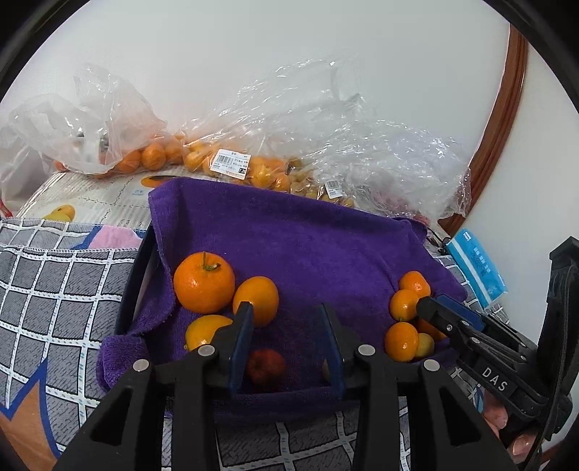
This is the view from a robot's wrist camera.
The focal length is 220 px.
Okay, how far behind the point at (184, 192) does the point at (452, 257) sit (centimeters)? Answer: 14.7 centimetres
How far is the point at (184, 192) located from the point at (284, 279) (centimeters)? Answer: 13.4 centimetres
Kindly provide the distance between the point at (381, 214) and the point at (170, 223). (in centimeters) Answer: 32.5 centimetres
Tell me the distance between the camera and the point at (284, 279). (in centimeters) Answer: 19.8 centimetres
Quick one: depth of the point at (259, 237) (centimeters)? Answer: 23.0 centimetres
